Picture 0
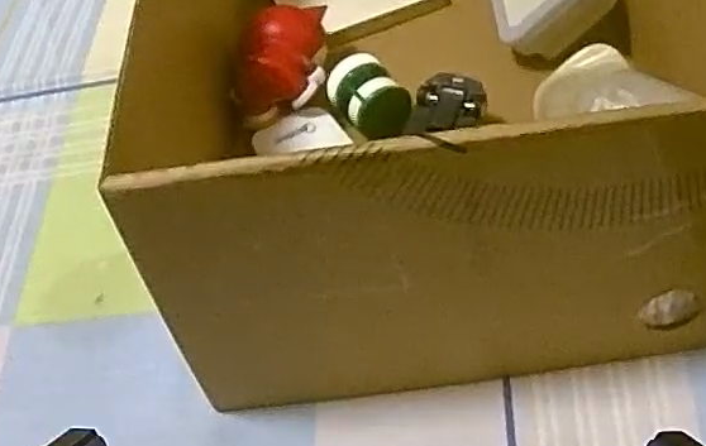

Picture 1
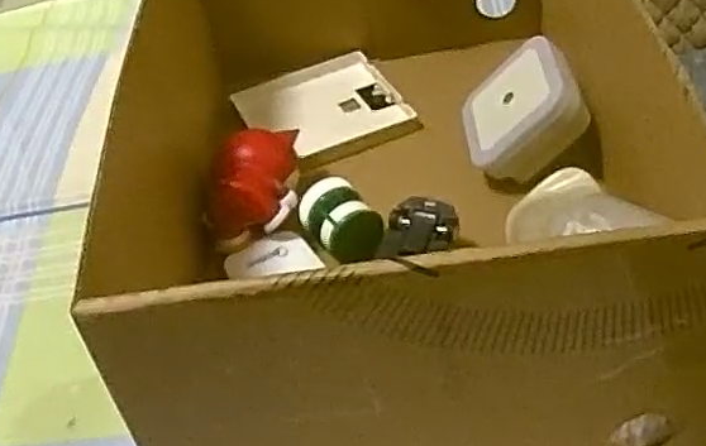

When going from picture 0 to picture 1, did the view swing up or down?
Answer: Up
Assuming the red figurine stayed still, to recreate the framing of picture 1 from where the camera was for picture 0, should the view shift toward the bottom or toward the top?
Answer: Toward the top
